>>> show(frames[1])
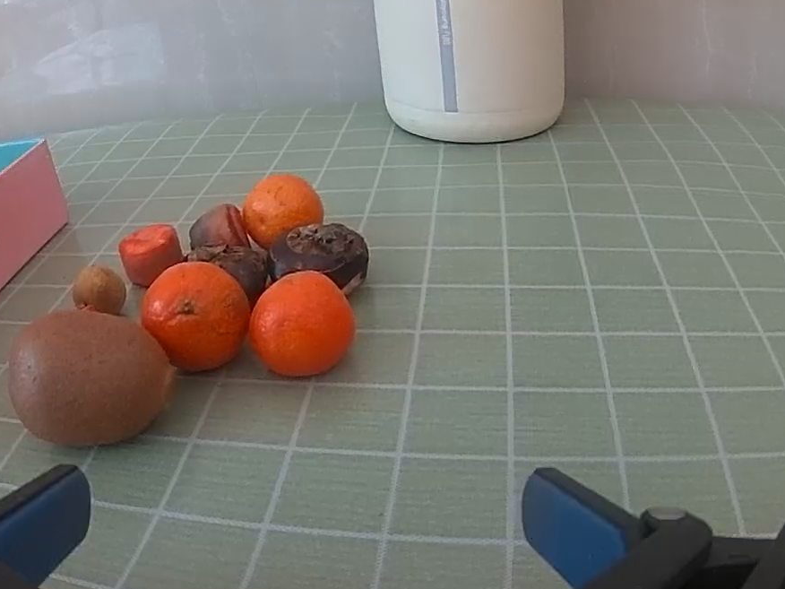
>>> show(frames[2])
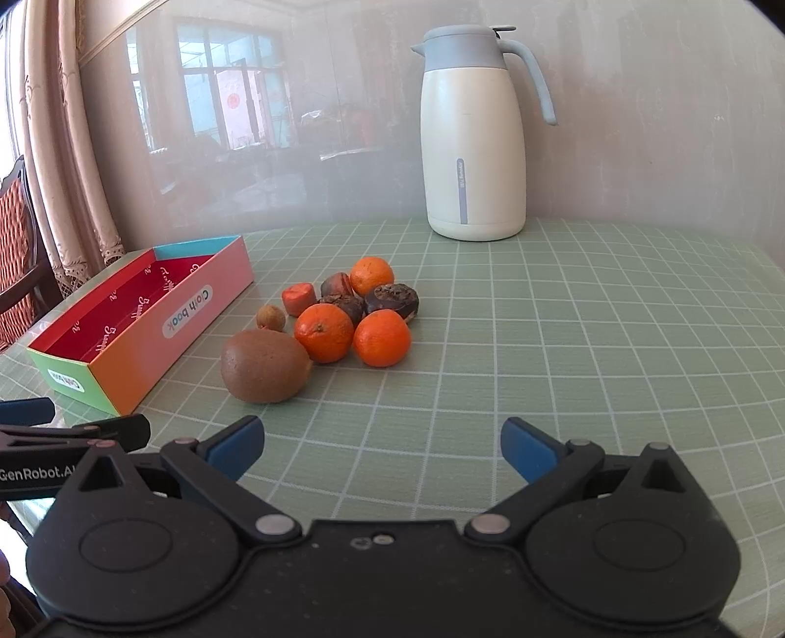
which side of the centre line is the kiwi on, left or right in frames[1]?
Left.
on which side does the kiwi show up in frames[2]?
Left.
